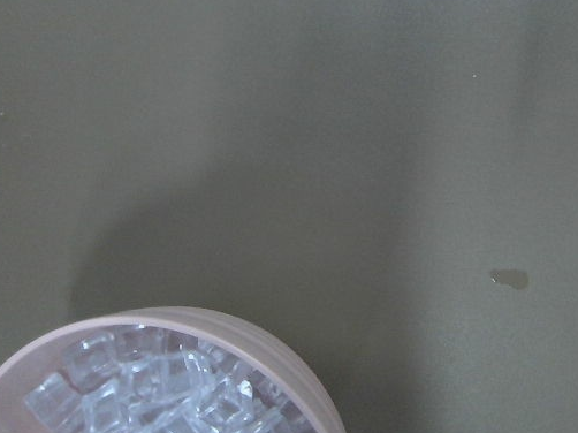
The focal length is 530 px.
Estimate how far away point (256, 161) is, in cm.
32.2
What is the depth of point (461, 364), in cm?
31.6
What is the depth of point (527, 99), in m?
0.298
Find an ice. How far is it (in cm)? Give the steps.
Position in the image: (54, 402)
Opposite edges: (38, 385), (82, 432)
Span in the image = sqrt((82 - 38)^2 + (432 - 385)^2) = 64 px
Real span: about 3.4 cm
Depth = focal length * real span / span in the image = 530 * 3.4 / 64 = 28.2 cm
